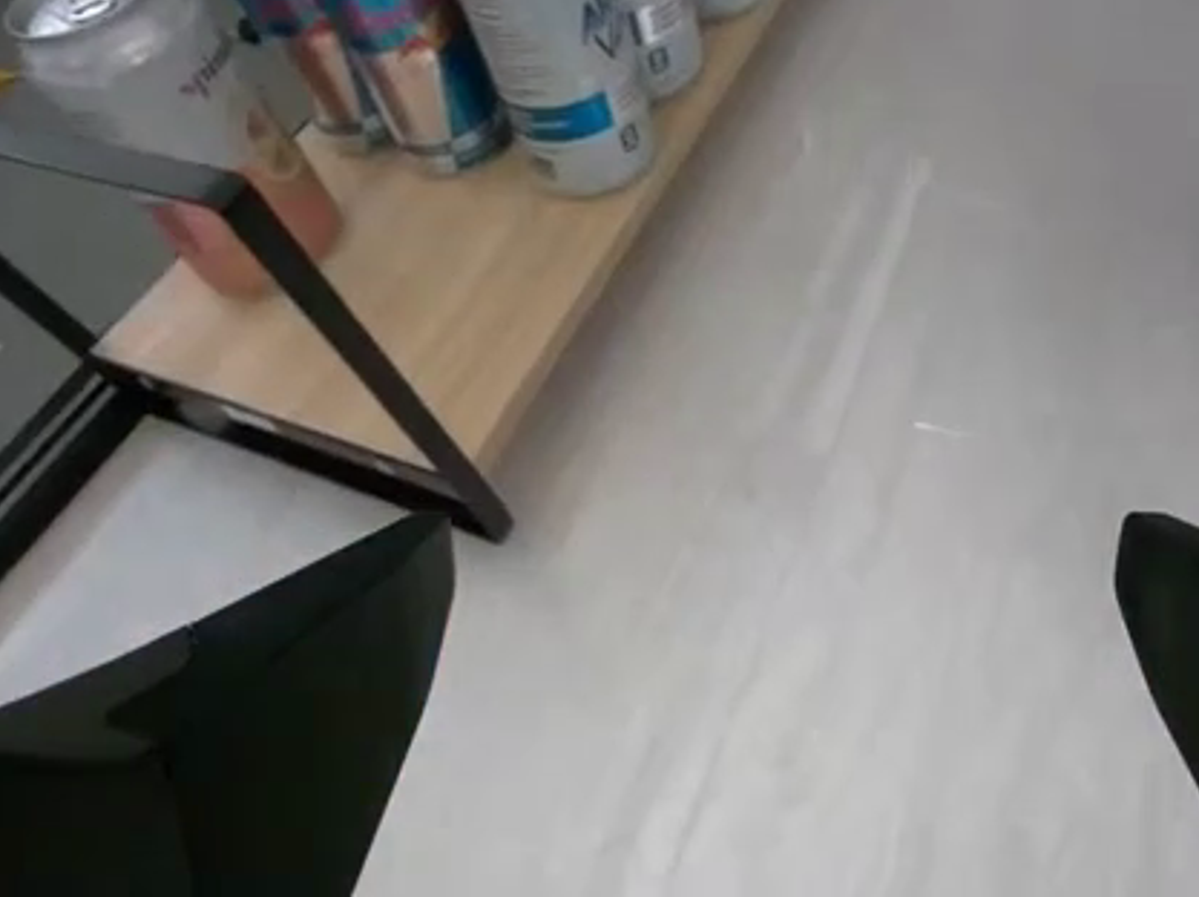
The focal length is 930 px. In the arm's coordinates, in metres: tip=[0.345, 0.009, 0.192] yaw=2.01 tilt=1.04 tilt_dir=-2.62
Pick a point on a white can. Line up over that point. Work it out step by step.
White can: pixel (654, 4)
Going straight down, the gripper lands at: (831, 893)
Offset right in the picture ~ -0.037 m
Offset up in the picture ~ 0.304 m
Picture right, in the arm's axes = (cos(yaw), sin(yaw)) = (cos(2.01), sin(2.01)) = (-0.425, 0.905)
Picture up, in the arm's axes = (-sin(yaw), cos(yaw)) = (-0.905, -0.425)
Move = offset right * picture right + offset up * picture up = -0.037 * (-0.425, 0.905) + 0.304 * (-0.905, -0.425) = (-0.259, -0.163) m
New position = tip + move = (0.345, 0.009) + (-0.259, -0.163) = (0.086, -0.154) m
Distance to move = sqrt((-0.259)**2 + (-0.163)**2) = 0.306 m
Lined up to begin with (within 0.02 m)? 0.306 >= 0.02, so no
